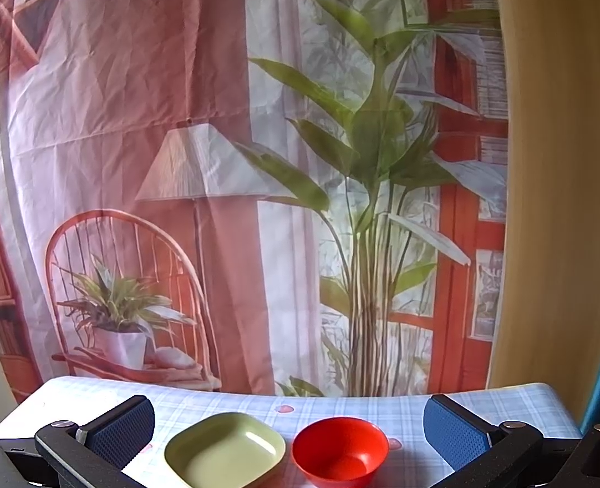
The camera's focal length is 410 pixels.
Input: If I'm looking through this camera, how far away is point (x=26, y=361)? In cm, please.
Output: Somewhere near 92.2 cm.
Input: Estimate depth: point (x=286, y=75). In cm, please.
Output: It's about 61.1 cm away.
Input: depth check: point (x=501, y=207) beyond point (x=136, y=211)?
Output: no
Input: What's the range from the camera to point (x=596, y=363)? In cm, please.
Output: I'd say 62.6 cm.
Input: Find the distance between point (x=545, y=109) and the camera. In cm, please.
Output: Close to 54.9 cm.
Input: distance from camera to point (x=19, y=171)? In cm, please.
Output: Somewhere near 76.6 cm.
